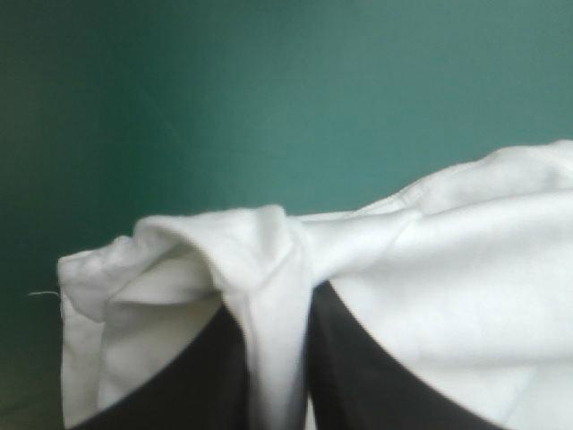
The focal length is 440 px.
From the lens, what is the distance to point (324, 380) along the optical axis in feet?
0.276

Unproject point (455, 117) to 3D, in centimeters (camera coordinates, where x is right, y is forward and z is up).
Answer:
(7.7, 20.0, 3.4)

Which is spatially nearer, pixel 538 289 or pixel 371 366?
pixel 371 366

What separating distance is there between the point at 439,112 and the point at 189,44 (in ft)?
0.379

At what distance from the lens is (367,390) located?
0.225 ft

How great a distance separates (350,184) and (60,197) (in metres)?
0.117

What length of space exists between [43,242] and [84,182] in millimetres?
27

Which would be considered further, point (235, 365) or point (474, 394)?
point (474, 394)

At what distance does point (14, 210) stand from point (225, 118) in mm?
89

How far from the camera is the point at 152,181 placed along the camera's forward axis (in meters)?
0.181

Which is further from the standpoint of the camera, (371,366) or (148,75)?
(148,75)

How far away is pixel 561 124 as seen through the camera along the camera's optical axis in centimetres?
20.3

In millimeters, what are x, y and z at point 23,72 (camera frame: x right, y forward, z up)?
(-108, 187, 50)

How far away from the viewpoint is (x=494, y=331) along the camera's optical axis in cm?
16.4

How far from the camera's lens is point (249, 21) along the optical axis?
0.202 m

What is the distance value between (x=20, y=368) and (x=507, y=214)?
0.619ft

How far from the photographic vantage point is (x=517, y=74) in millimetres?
208

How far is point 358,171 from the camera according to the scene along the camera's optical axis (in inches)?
7.48

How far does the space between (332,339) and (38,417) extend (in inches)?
5.17

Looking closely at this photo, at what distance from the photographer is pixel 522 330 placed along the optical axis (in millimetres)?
167

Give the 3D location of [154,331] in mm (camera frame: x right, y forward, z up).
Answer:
(-41, 142, -44)
